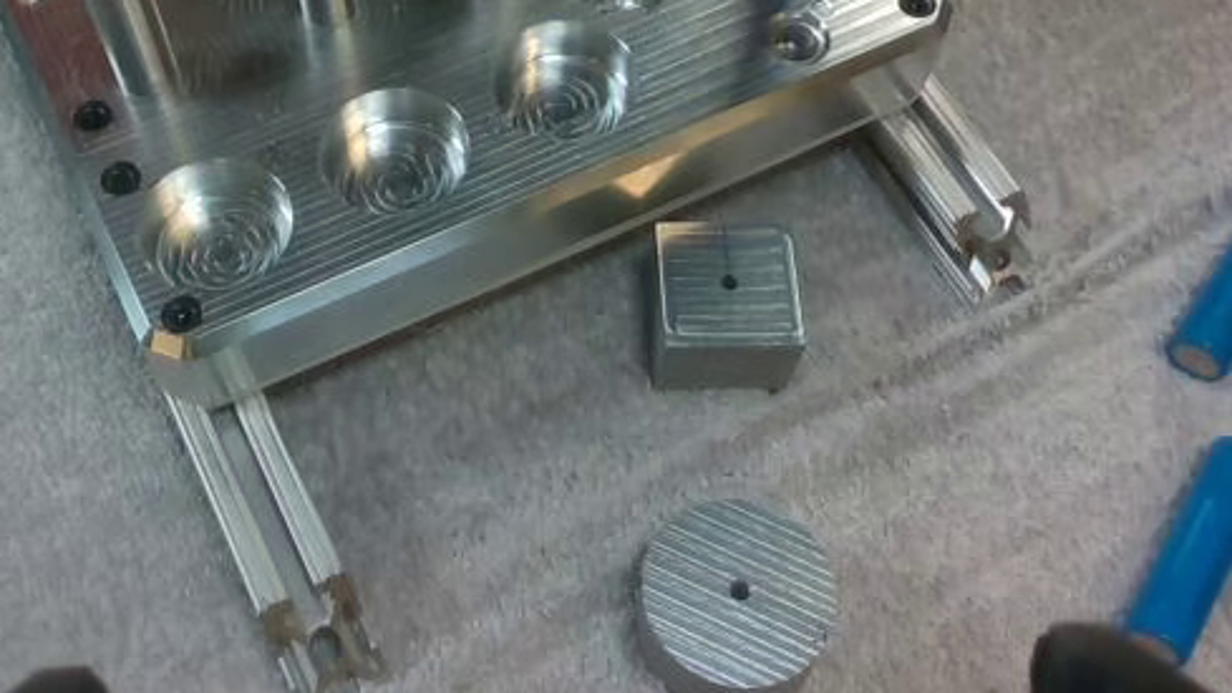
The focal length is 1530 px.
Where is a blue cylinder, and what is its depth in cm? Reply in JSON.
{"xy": [1210, 336], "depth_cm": 43.4}
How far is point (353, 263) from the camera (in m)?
0.399
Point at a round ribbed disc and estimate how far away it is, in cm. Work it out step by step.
Pixel: (734, 595)
Edge pixels: (641, 608), (835, 608)
Size in the image = 835 - 641 = 194 px
Actual size ~ 4.8 cm
Distance = focal length * actual size / size in the image = 1530 * 4.8 / 194 = 37.9 cm
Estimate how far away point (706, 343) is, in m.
0.417
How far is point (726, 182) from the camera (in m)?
0.447
